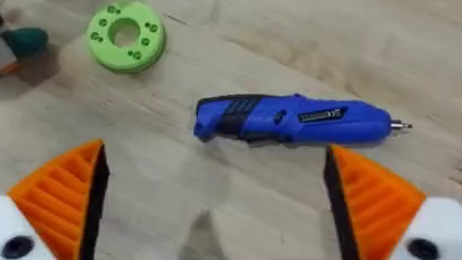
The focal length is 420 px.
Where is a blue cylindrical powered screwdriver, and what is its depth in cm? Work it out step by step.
Pixel: (294, 119)
Endpoints: (196, 116), (401, 121)
Size in pixels = sqrt((401 - 196)^2 + (121 - 116)^2) = 205 px
Actual size: about 21.8 cm
Distance = focal length * actual size / size in pixels = 420 * 21.8 / 205 = 44.7 cm
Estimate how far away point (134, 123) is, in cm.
47.4
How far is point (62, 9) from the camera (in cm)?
51.6
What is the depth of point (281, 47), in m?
0.490
